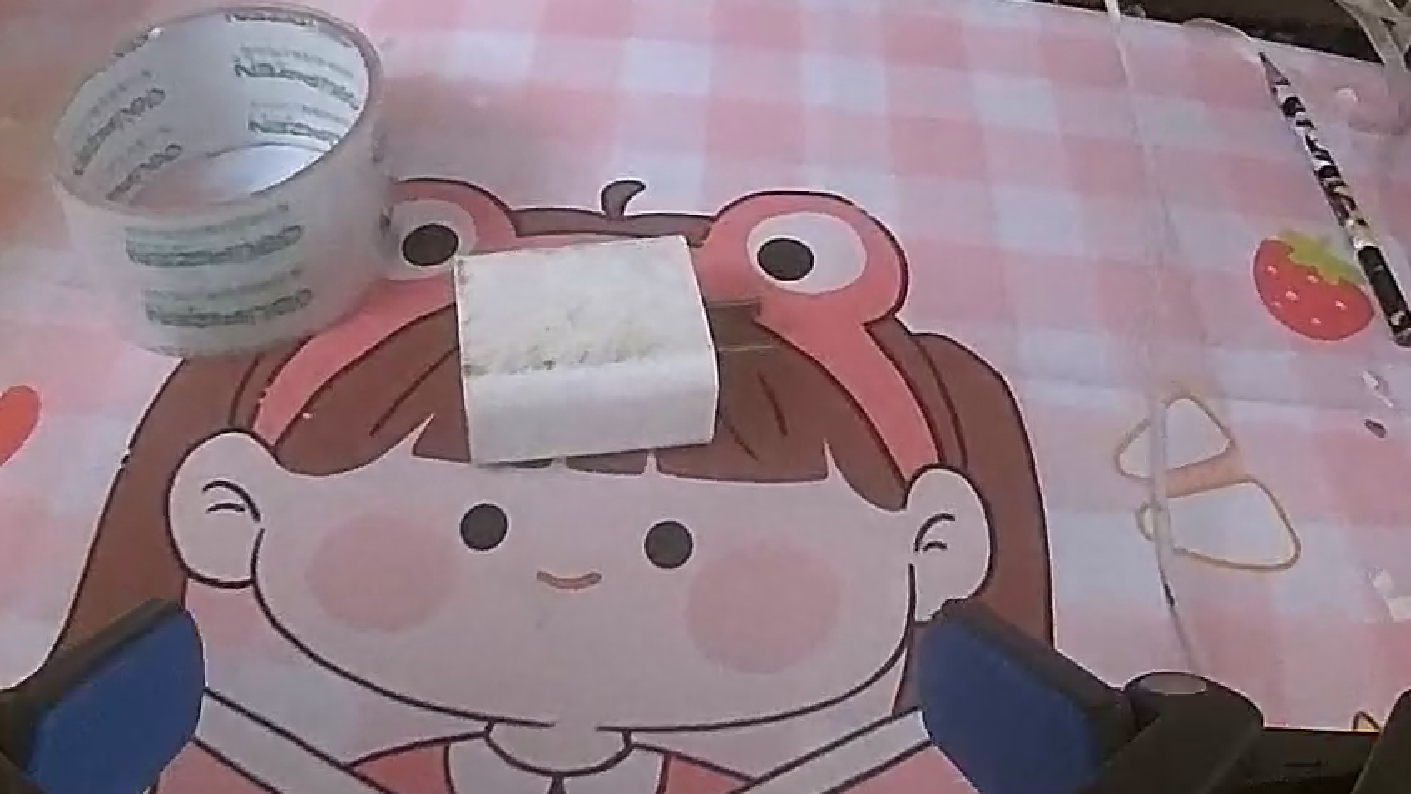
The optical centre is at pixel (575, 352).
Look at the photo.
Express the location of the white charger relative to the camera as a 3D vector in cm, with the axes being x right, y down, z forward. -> (0.7, 0.6, 24.5)
